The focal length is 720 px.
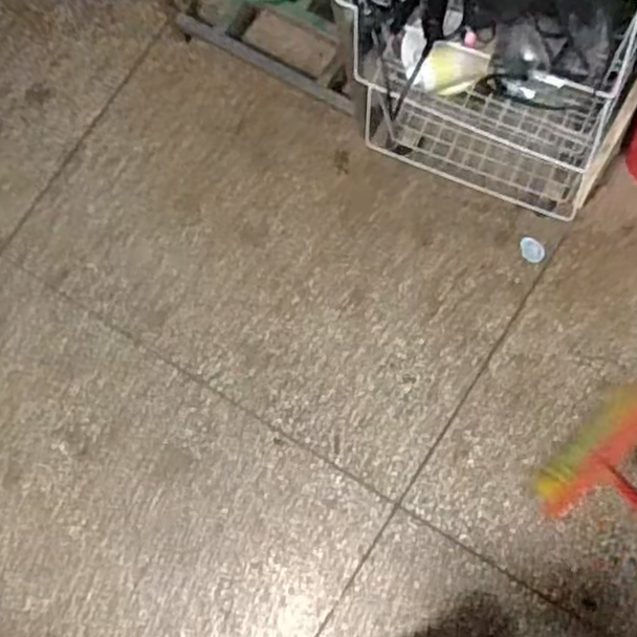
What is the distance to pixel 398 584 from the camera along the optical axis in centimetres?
117.8

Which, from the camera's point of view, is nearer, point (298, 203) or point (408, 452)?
point (408, 452)

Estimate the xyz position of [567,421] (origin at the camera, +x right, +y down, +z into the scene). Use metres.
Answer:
(0.437, 0.182, 1.203)

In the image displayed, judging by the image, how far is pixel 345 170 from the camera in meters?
1.43

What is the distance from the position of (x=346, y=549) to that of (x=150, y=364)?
49.1cm

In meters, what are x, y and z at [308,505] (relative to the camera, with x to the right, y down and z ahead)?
(-0.014, 0.331, 1.246)

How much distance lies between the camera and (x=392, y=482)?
1.23 m

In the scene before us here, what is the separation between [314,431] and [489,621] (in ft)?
1.47

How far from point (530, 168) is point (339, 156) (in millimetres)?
366

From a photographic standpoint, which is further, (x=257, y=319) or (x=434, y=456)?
(x=257, y=319)

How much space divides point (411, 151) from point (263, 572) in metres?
0.80

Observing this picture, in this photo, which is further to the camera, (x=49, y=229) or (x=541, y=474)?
(x=49, y=229)

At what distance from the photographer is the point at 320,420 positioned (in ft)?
4.21

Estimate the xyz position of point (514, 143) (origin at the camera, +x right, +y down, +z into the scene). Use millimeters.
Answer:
(353, -304, 1287)

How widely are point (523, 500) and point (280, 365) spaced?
19.52 inches

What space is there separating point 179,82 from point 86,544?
88.8 cm

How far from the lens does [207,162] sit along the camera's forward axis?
1.46 metres

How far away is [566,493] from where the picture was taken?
45.86 inches

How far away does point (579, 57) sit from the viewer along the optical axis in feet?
3.01

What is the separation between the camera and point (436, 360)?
1282 mm

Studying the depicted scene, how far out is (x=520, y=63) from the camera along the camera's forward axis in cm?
92.5
